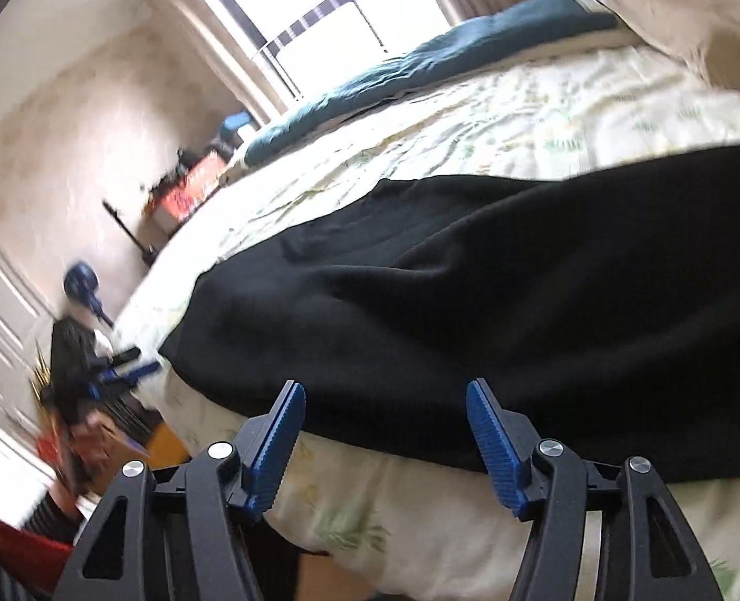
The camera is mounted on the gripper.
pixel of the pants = (489, 294)
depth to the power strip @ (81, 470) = no power strip in view
